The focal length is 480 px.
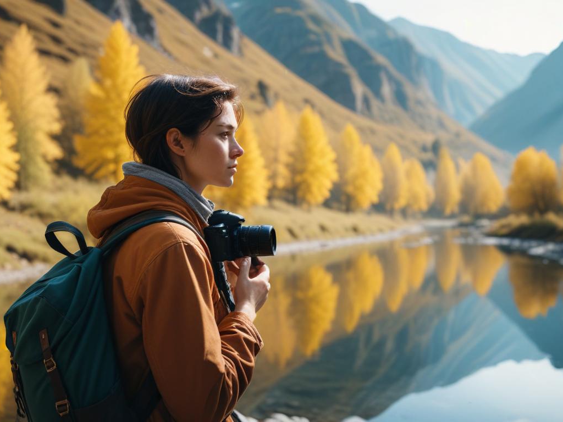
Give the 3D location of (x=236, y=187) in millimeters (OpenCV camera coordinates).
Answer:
(-3003, -1601, 31909)

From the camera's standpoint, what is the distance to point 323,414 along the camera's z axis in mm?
6303

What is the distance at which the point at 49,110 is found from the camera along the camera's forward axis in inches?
1082

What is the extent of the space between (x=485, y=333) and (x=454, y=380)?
11.2ft

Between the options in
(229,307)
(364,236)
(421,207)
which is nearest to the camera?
(229,307)

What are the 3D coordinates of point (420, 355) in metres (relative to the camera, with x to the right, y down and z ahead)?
(2.70, 2.81, 9.35)

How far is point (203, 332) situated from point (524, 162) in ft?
158

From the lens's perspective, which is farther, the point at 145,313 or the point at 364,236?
the point at 364,236

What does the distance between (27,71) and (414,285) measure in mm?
24171

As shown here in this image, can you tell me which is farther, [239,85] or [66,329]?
[239,85]

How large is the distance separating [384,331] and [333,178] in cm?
3549

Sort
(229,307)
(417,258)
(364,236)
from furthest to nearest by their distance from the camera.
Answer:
(364,236)
(417,258)
(229,307)

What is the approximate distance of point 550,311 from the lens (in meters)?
12.7

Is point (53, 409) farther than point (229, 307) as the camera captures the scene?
No

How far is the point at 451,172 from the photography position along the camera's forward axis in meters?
79.6

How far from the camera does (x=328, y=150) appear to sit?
44984 millimetres

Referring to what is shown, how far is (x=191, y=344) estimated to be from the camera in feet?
4.56

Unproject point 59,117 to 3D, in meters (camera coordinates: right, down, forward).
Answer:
(-15.78, -6.65, 33.62)

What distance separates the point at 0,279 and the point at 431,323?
1335cm

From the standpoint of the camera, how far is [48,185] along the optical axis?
27.9 meters

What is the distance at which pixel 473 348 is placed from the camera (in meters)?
9.84

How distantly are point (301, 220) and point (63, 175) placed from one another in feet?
57.5

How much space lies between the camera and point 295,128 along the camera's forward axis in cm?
4890
